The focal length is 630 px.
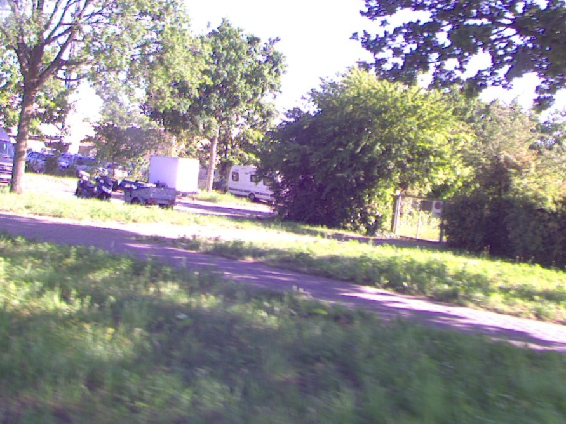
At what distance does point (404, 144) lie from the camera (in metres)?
20.9

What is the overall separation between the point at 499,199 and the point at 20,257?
16406 mm

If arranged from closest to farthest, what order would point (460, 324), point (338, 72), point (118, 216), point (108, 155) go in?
point (460, 324)
point (118, 216)
point (338, 72)
point (108, 155)

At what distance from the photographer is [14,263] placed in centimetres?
647

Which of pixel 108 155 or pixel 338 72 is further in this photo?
pixel 108 155

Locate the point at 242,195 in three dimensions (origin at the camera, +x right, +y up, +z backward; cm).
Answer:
(-310, 126, -4757)

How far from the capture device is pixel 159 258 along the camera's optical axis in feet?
31.0

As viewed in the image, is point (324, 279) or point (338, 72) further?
point (338, 72)

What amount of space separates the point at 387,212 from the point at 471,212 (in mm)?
4523

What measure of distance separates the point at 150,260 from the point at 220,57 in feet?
101

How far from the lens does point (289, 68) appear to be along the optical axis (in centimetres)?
4299

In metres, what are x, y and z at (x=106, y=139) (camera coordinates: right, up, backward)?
(-12.84, 5.09, -44.89)

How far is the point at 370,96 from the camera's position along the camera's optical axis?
21.7 m

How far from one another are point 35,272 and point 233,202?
33280 mm

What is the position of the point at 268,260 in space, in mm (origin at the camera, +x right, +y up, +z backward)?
(-238, -748, -10068)

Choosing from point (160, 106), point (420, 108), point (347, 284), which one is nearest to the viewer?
point (347, 284)

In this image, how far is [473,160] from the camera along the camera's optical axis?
68.7ft

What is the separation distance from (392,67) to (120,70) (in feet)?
24.0

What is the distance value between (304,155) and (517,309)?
14904mm

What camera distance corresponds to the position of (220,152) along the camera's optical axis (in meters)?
49.5

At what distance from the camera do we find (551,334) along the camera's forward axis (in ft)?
23.9

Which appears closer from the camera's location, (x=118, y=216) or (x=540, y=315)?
(x=540, y=315)

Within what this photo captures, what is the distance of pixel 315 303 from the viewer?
6.52 m
